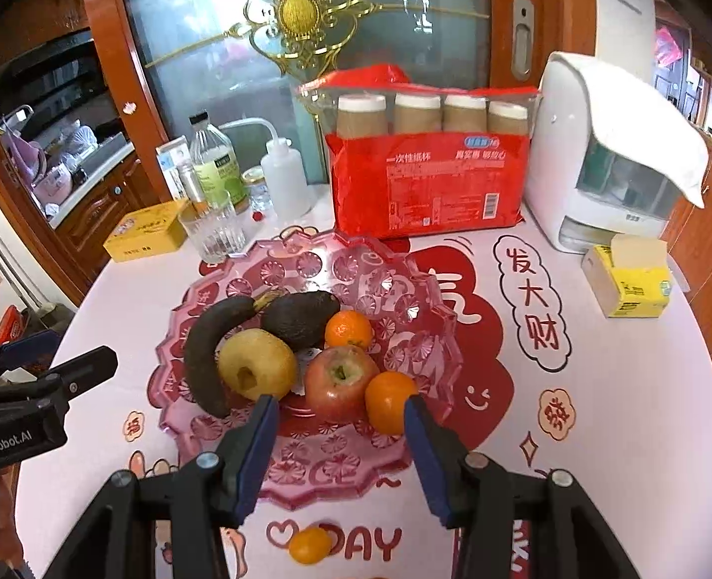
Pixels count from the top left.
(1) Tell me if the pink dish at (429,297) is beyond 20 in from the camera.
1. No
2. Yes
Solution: 1
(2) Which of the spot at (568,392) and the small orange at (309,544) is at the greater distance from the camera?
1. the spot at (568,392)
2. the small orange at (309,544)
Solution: 1
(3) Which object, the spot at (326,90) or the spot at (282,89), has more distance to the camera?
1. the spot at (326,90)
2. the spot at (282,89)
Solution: 2
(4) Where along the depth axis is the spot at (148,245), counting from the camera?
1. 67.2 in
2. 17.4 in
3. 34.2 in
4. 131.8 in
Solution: 2
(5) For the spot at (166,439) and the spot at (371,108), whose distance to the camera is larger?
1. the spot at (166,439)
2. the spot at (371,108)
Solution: 2
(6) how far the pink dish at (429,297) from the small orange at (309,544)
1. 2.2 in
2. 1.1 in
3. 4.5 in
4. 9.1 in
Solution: 4
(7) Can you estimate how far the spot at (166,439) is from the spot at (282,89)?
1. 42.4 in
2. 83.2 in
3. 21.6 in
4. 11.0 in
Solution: 3
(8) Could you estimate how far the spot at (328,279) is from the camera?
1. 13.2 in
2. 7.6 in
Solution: 1
